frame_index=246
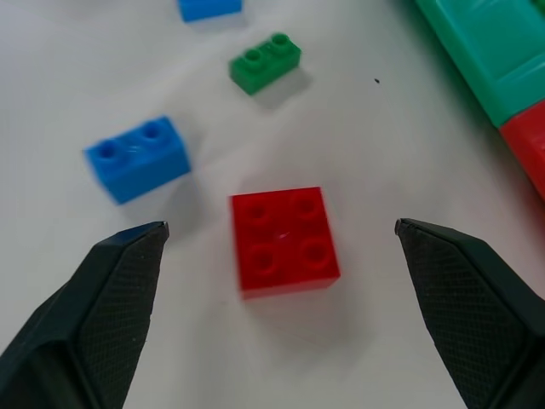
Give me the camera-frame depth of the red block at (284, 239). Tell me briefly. Close to 11.2 centimetres.
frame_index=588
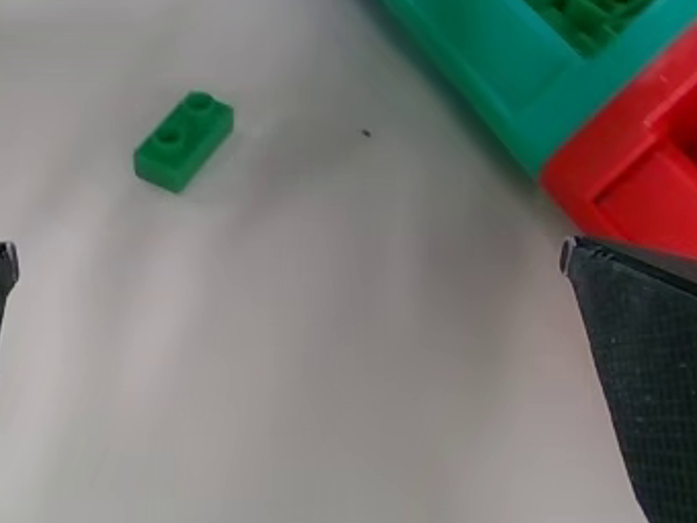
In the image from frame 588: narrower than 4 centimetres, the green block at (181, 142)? yes
